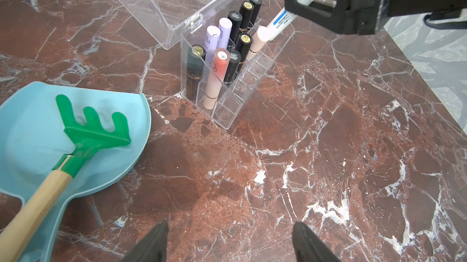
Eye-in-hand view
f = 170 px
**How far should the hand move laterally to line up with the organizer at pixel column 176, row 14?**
Left by 9.8 centimeters.

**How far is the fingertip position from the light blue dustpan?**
24.3 centimeters.

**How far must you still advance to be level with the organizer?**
31.7 centimeters.

